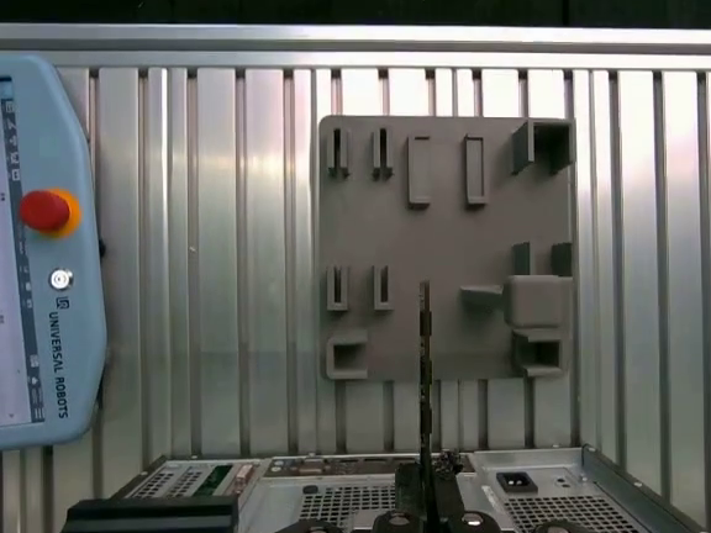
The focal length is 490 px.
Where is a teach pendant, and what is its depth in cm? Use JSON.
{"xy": [36, 288], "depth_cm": 36.3}
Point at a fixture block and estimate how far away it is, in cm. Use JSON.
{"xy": [444, 237], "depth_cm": 40.3}
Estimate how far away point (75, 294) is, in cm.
36.3
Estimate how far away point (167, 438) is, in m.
0.398
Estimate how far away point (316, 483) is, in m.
0.342
